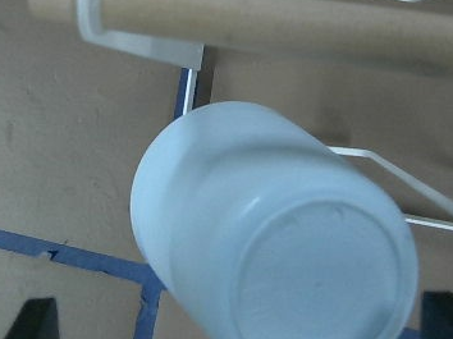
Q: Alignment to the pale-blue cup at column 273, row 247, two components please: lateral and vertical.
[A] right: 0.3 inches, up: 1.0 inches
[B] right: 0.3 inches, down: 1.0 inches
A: [A] right: 0.3 inches, up: 1.0 inches
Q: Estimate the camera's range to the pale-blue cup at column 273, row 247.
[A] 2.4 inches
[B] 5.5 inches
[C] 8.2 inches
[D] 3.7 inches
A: [B] 5.5 inches
